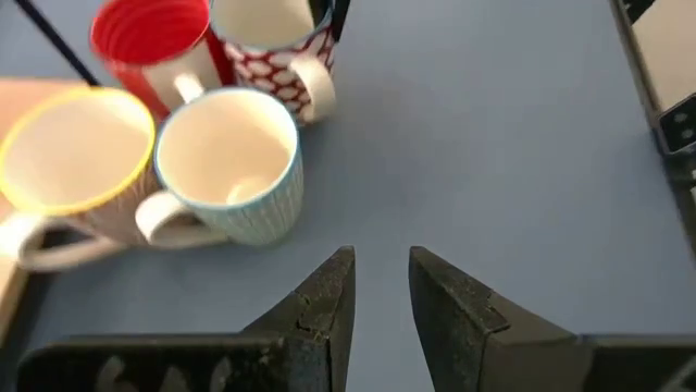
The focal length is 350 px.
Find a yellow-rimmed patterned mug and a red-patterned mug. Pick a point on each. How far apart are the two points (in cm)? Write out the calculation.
Yellow-rimmed patterned mug: at (78, 179), depth ~ 22.8 cm
Red-patterned mug: at (276, 34), depth ~ 27.2 cm
Offset in the image plane ~ 16.6 cm
Depth offset = 27.2 - 22.8 = 4.4 cm
Total distance = sqrt(offset in the image plane**2 + depth offset**2) = sqrt(16.6**2 + 4.4**2) = 17.2 cm
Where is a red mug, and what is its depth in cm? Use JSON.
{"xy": [156, 43], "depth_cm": 27.5}
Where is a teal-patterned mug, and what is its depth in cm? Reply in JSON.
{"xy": [228, 156], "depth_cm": 25.4}
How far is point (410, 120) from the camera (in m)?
0.351
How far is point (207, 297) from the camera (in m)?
0.276
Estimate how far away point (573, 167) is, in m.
0.337
